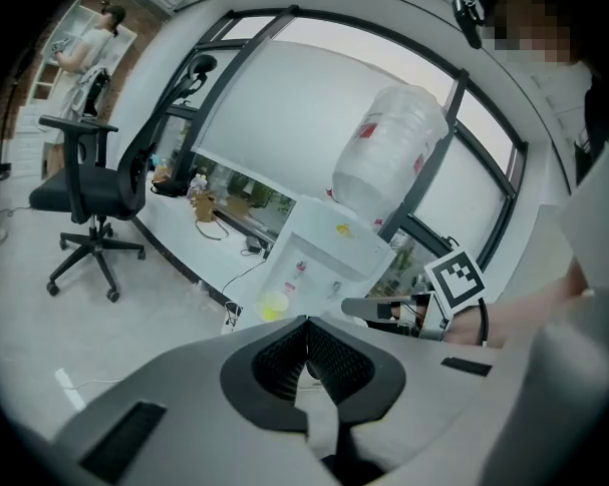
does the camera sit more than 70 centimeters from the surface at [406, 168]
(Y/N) N
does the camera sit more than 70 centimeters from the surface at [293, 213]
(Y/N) N
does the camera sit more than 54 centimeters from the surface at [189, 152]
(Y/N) Y
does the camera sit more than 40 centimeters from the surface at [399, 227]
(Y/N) Y
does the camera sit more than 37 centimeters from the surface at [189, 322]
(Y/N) Y
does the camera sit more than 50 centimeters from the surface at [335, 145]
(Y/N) Y
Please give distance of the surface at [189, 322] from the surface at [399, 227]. 140.0 centimeters
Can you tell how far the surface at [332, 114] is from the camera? 84.6 centimeters
